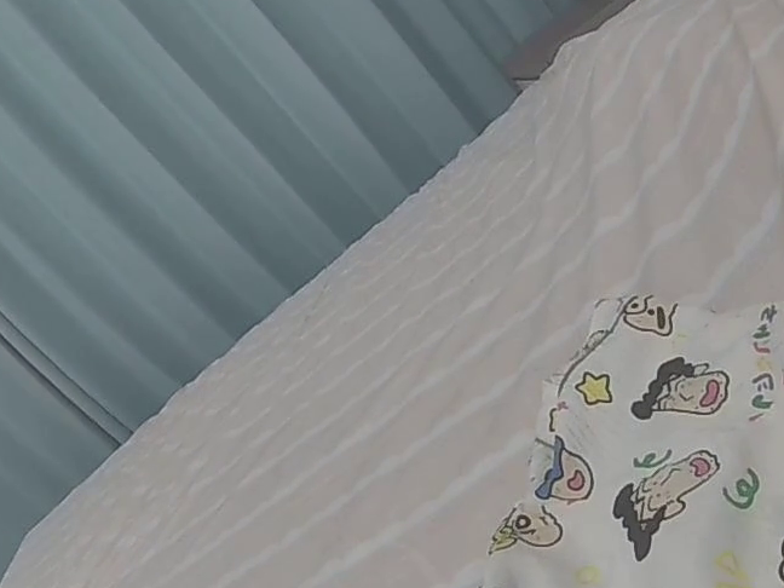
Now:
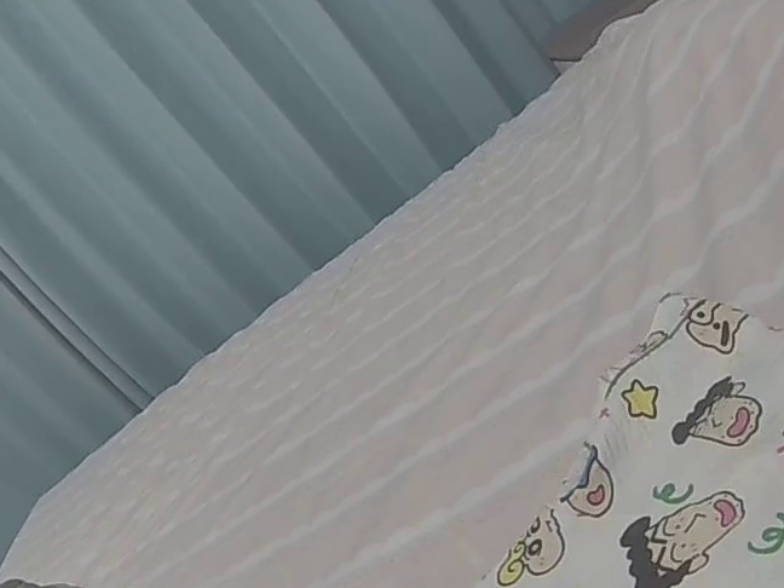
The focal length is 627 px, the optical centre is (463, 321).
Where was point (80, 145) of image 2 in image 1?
[54, 182]
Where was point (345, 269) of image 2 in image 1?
[315, 294]
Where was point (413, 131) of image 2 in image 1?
[380, 155]
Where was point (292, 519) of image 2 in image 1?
[263, 540]
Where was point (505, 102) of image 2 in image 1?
[468, 122]
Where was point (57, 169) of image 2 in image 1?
[32, 207]
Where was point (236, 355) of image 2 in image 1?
[213, 383]
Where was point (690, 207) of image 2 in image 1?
[627, 223]
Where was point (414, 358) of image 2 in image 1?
[376, 380]
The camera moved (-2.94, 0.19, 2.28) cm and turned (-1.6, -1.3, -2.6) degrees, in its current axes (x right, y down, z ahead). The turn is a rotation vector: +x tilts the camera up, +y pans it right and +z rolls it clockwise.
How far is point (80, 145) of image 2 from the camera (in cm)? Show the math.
Same point in image 1: (54, 182)
Lens distortion: too large to triangulate
Depth: about 133.2 cm
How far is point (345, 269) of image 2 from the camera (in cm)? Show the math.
Same point in image 1: (315, 294)
Lens distortion: small
With the camera's turn undone = (315, 294) rotated by (1.6, 1.3, 2.6) degrees = (331, 270)
Parallax in x = 331 - 345 = -14 px
Pixels from centre = 331 - 463 = -132 px
Depth = (focal length * move right - pixels from centre * move ahead) / parallax = (627 * (-2.94) - (-132) * 2.28) / (-14) = (-1843.38 - (-300.96)) / (-14) = -1542.42 / (-14) = 110.2 cm
